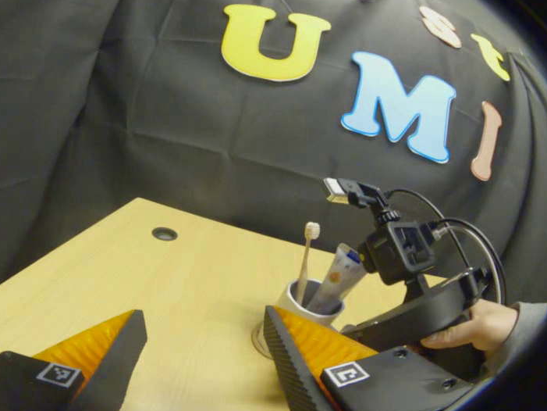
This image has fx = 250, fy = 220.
Compute the depth of the surface at 58,211 in camera coordinates. I need it in metres. Answer in a sentence.
I'd say 0.711 m.
Estimate, in the real 3D scene, the distance from the surface at 326,133 to the surface at 58,211. I need it in metres. Tell me briefly.
Just about 1.065 m.
How far off is the surface at 181,245 from whoever took this picture? I need it in metres. Answer in a sentence.
It's 0.533 m away.
Depth reading at the surface at 220,45? I need it in metres. Answer in a sentence.
The surface at 220,45 sits about 0.695 m away.
Distance from the surface at 220,45 to the surface at 230,205? I need it in metres. Answer in a sentence.
My estimate is 0.647 m.
